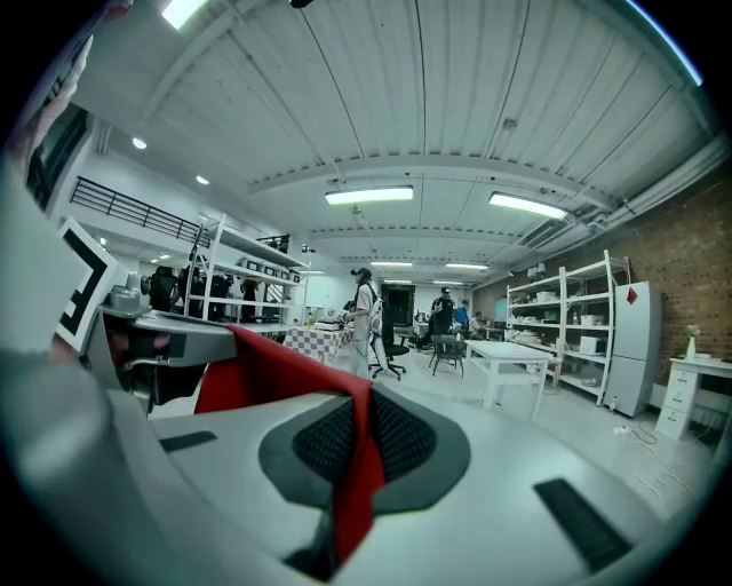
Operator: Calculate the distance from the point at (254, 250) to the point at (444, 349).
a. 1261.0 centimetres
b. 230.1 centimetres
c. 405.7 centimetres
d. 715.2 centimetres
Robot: c. 405.7 centimetres
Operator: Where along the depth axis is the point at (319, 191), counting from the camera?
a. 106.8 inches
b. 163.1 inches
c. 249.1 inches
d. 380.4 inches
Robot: a. 106.8 inches
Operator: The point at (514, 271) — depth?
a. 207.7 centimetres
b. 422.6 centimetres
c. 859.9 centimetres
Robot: b. 422.6 centimetres
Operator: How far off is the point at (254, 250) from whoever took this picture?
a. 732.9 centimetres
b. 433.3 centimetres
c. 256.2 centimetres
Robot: c. 256.2 centimetres
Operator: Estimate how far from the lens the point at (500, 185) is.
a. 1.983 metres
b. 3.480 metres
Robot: a. 1.983 metres
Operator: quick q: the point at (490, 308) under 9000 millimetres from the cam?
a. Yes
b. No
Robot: a. Yes
